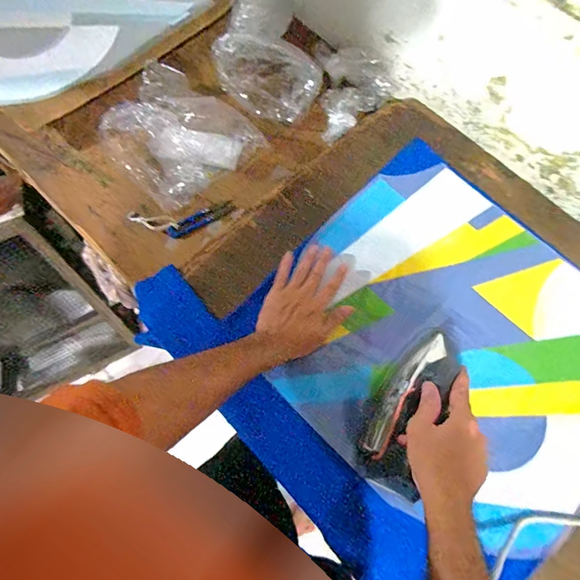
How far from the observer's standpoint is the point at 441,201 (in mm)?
652

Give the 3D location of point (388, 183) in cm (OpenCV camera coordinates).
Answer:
(16.4, -17.8, 64.9)

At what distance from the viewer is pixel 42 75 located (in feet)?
2.285

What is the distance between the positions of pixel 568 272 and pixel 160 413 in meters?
0.634

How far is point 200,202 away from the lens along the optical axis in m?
0.668

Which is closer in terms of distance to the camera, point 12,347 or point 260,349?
point 260,349

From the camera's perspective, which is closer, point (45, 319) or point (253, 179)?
point (253, 179)

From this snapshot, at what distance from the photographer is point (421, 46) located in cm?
65.2

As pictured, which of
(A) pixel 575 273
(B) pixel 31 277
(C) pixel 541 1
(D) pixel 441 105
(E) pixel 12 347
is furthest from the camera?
(E) pixel 12 347

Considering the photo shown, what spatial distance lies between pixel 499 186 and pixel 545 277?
6.74 inches

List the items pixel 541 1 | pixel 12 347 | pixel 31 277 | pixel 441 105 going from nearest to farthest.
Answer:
pixel 541 1, pixel 441 105, pixel 31 277, pixel 12 347

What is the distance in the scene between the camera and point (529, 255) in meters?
0.628

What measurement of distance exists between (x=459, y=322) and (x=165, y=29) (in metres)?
0.709

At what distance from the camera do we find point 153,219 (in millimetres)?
649

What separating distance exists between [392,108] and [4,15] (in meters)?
0.723

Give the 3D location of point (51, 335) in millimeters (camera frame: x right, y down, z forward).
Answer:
(-833, 158, 1364)

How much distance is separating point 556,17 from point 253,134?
461 millimetres

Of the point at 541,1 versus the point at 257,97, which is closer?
the point at 541,1

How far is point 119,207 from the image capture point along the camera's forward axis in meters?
0.657

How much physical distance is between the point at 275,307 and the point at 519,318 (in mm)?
370

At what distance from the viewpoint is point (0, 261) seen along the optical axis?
3.169 ft

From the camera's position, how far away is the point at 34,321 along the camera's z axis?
1.304 metres

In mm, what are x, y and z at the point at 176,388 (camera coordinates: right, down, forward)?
(-119, 103, 408)
